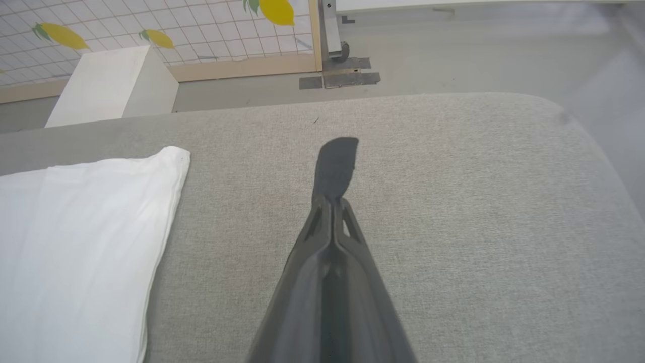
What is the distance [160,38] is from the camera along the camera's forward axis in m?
0.660

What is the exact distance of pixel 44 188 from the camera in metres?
0.237

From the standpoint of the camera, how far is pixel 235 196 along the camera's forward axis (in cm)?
22.6

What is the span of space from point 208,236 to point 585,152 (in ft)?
1.226

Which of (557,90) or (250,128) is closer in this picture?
(250,128)

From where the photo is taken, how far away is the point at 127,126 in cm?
29.0

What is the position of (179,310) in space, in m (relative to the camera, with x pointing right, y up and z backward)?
(-0.109, -0.099, -0.185)

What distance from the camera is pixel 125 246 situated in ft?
0.674

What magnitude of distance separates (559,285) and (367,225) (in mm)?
154

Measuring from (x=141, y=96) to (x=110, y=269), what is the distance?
24.18 inches

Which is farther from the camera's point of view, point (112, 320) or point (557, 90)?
point (557, 90)

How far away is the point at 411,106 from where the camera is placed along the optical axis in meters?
0.278

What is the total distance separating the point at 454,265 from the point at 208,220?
0.206m

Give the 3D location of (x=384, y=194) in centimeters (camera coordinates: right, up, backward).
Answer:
(5.5, -1.3, -21.9)

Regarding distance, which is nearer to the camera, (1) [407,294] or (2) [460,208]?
(1) [407,294]

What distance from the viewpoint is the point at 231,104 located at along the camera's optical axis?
74.7 cm

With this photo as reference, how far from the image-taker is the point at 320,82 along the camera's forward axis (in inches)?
29.83
